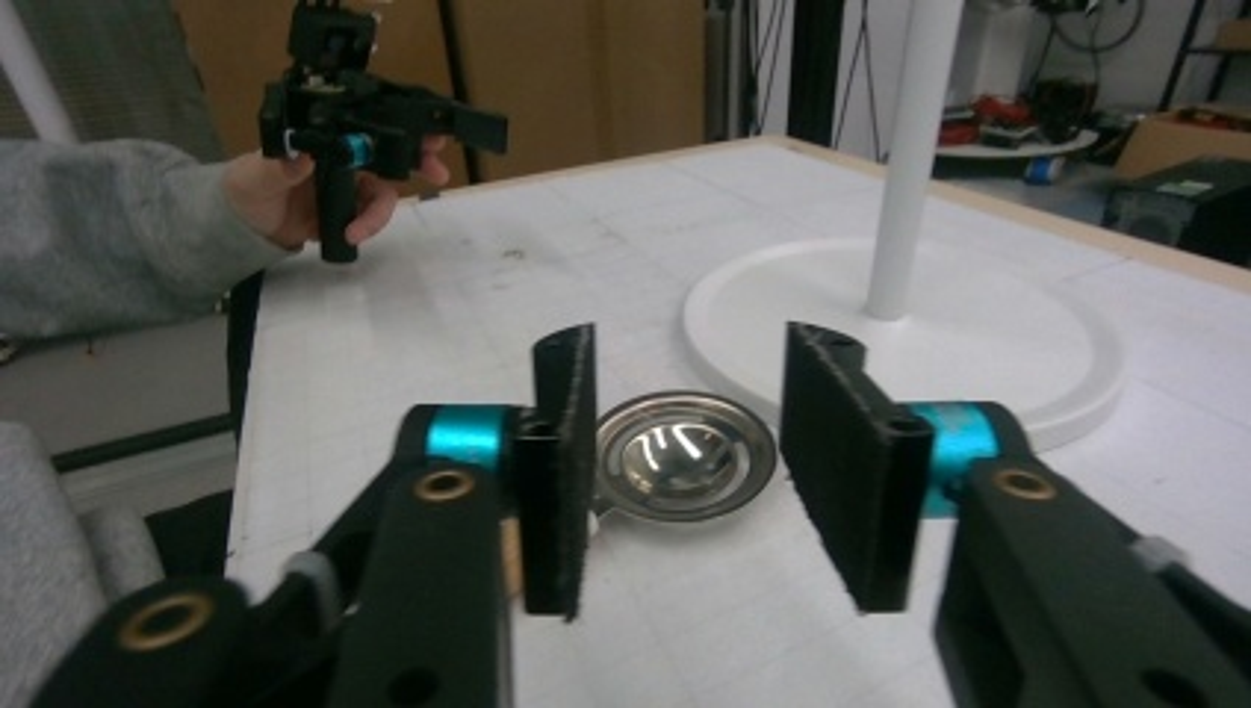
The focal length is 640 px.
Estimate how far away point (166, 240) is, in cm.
38.1
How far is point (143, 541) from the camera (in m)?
0.312
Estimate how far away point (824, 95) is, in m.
1.459
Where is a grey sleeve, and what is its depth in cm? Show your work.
Pixel: (128, 243)
Edge pixels: (143, 143), (143, 323)
Span in pixels = 323 - 143 = 180 px
Real span: about 11.1 cm
Depth = focal length * real span / span in pixels = 640 * 11.1 / 180 = 39.5 cm
